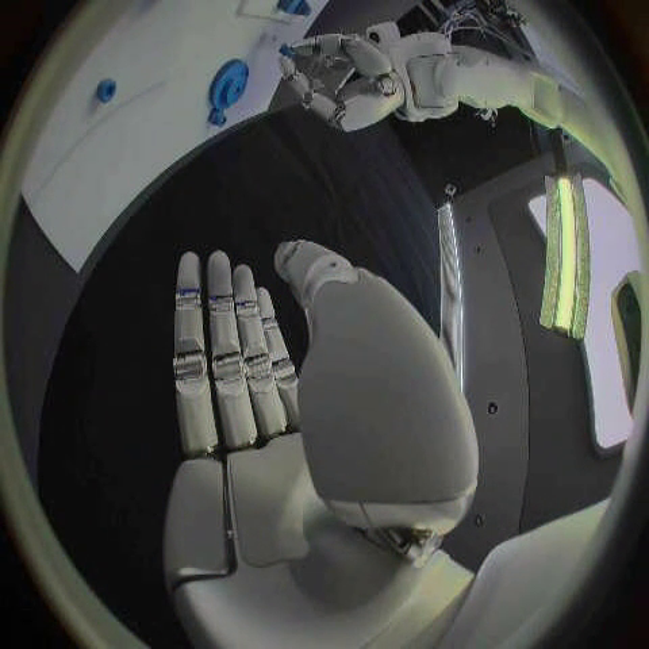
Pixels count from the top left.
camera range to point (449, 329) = 1.67 meters
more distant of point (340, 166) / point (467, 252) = point (467, 252)
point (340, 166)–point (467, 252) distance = 1.84 meters
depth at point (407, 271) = 1.30 meters
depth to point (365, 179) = 1.03 meters
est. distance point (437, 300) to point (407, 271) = 0.80 meters
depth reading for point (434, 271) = 1.80 meters
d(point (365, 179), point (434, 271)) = 1.30 meters
